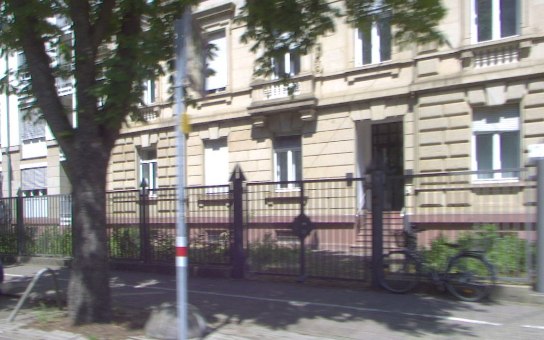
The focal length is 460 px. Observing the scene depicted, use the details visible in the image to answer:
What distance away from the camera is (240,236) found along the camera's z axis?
961 centimetres

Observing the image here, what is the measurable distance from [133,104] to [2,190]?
21534 mm

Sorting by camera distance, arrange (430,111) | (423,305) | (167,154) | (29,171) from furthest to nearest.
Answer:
(29,171) → (167,154) → (430,111) → (423,305)

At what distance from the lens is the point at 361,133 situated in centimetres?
1589

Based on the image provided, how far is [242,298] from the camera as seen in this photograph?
299 inches

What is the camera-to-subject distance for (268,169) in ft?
52.9

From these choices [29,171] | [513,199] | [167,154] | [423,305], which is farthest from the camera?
[29,171]

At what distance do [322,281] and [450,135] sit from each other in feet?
21.7

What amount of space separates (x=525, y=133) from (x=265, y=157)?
7.69 meters

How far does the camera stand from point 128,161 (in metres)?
19.0

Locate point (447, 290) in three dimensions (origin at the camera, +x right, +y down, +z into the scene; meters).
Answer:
(2.86, 1.90, 7.59)

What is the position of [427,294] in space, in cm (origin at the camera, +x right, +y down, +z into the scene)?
(259, 200, 774)

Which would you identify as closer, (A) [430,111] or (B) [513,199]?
(B) [513,199]

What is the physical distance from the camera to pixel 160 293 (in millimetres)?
8099

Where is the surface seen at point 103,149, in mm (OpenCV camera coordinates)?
(-2258, -271, 6026)

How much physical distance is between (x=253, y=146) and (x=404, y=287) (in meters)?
9.43

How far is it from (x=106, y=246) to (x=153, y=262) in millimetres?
5318

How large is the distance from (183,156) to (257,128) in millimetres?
3267

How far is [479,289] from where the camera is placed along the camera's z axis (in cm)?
740

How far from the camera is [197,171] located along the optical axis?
17.5 metres

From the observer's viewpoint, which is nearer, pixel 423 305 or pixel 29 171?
pixel 423 305

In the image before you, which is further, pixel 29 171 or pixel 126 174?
pixel 29 171

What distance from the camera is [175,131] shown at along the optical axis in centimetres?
1793
